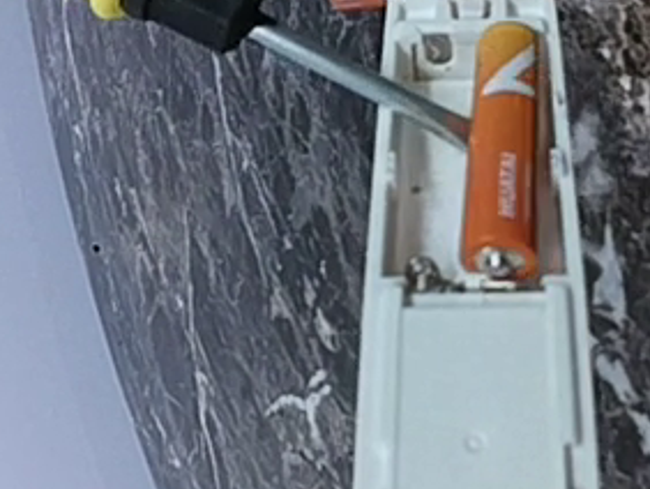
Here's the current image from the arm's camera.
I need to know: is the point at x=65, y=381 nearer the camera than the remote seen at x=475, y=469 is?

Nope.

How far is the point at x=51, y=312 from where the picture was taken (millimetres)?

Looks like 636 millimetres.

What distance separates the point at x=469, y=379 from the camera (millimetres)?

Its depth is about 92 millimetres.

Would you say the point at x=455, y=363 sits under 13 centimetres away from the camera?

Yep.

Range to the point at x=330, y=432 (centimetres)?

Around 28.3 centimetres.

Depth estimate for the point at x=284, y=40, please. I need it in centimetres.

The point at x=284, y=40 sits about 11.9 centimetres away.

